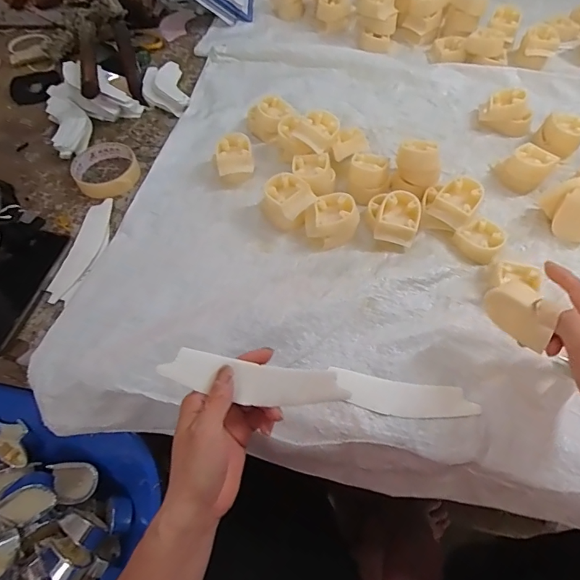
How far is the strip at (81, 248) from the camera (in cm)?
51.7
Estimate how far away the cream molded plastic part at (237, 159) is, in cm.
56.6
